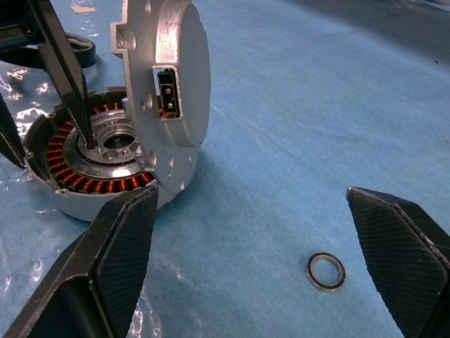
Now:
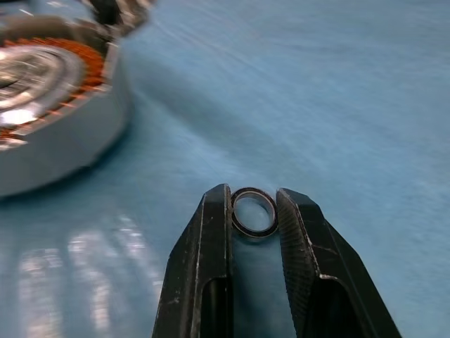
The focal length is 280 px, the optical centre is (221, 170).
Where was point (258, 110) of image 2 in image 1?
[287, 189]
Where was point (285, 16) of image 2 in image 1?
[308, 99]
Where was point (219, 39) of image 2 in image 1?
[254, 117]
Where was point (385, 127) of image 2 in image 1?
hidden
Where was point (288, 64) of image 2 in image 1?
[311, 148]
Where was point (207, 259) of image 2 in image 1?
on the gripper
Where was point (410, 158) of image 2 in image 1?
hidden
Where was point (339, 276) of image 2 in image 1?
on the gripper
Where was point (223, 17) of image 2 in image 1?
[258, 95]
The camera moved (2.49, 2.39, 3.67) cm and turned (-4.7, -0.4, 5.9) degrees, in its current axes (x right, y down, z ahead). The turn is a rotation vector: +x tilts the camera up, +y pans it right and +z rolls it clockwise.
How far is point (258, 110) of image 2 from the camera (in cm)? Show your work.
Match in image 1: (287, 189)
Lens distortion: small
Corrected for the turn = (287, 189) rotated by (4.7, 0.4, -5.9) degrees = (289, 159)
Disparity in y = 159 − 110 = 49 px
Pixels from centre = 159 − 170 = -11 px
Depth = (focal length × move down − pixels from centre × move ahead) / disparity = (280 × 2.39 − (-11) × 3.67) / 49 = (669.2 − (-40.37)) / 49 = 709.57 / 49 = 14.5 cm
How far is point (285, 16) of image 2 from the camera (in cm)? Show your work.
Match in image 1: (308, 99)
Lens distortion: small
Corrected for the turn = (308, 99) rotated by (4.7, 0.4, -5.9) degrees = (303, 65)
Disparity in y = 65 − 16 = 49 px
Pixels from centre = 65 − 170 = -105 px
Depth = (focal length × move down − pixels from centre × move ahead) / disparity = (280 × 2.39 − (-105) × 3.67) / 49 = (669.2 − (-385.35)) / 49 = 1054.55 / 49 = 21.5 cm
